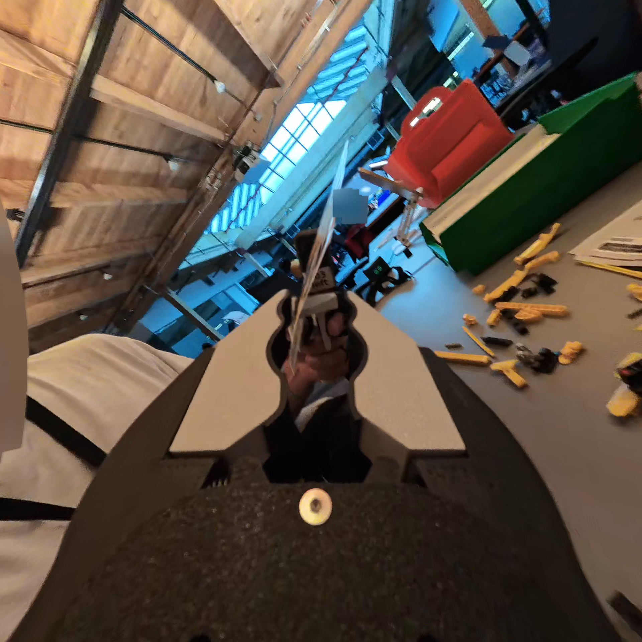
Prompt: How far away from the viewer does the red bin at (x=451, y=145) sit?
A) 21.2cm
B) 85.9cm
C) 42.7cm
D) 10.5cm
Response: B

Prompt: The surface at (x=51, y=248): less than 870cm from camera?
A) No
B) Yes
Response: B

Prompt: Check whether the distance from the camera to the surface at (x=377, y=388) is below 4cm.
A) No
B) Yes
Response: A

